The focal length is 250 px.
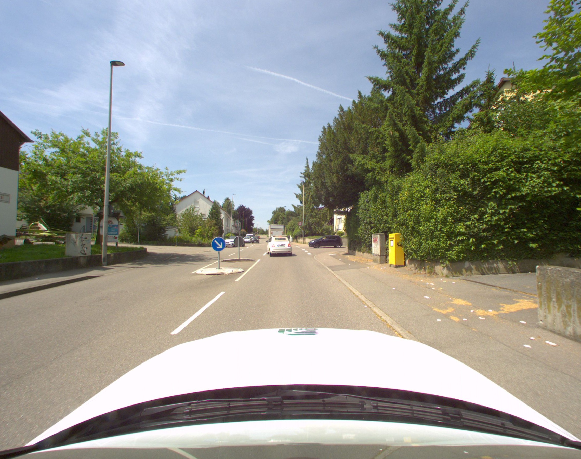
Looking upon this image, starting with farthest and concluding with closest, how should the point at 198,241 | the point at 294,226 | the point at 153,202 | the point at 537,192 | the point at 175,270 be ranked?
the point at 294,226 → the point at 198,241 → the point at 153,202 → the point at 175,270 → the point at 537,192

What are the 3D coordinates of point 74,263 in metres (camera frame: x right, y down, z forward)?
(-9.15, 1.44, 10.62)

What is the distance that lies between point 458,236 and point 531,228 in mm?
2074

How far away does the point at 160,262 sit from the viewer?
15.0m

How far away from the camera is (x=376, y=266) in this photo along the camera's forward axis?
1008 centimetres

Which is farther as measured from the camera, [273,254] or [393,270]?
[273,254]

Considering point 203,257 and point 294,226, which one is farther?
point 294,226

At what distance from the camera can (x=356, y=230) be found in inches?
561

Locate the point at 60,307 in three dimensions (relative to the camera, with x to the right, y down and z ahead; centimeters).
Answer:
(-510, 171, 554)

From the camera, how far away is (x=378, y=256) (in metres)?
11.0

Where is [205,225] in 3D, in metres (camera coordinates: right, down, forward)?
(-12.61, -0.63, 37.01)

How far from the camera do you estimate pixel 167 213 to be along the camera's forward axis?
18.4 m

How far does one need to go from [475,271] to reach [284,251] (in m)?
11.8

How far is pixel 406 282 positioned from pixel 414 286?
55cm

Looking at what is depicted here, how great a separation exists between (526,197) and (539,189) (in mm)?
439

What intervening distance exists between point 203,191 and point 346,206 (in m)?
50.3

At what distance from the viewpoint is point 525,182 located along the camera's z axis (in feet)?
23.0

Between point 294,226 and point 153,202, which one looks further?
point 294,226

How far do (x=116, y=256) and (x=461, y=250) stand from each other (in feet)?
51.1

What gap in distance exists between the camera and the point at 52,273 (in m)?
9.41

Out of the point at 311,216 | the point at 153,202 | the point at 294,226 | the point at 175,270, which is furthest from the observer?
the point at 294,226

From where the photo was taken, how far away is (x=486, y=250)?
725 centimetres

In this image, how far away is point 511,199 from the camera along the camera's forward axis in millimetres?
7182
